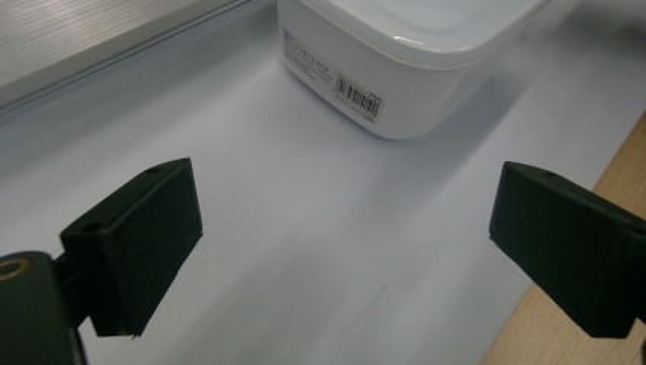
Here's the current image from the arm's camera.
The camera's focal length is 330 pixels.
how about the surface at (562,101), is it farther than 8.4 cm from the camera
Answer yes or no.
Yes.

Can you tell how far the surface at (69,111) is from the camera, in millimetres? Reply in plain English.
In this image, the depth of the surface at (69,111) is roughly 173 mm.

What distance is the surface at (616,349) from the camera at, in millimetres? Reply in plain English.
The surface at (616,349) is at a depth of 140 mm.

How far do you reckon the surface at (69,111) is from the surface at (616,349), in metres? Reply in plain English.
A straight line from the surface at (69,111) to the surface at (616,349) would be 0.282 m long.

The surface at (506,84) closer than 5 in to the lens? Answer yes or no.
No.

